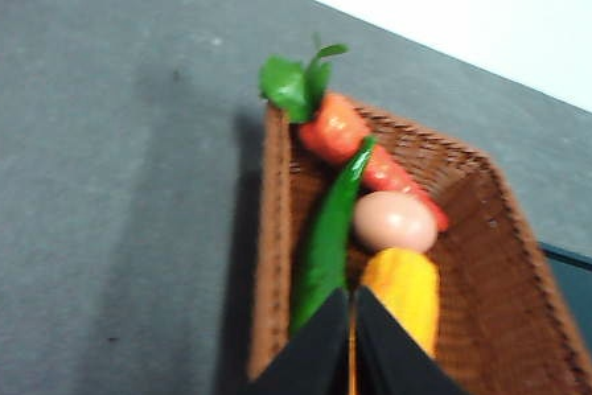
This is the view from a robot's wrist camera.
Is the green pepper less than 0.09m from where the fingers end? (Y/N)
N
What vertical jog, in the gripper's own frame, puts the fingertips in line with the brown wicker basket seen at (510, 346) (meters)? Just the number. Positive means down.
0.167
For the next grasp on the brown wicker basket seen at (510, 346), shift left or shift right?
right
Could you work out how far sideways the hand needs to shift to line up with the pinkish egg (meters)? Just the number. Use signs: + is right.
0.024
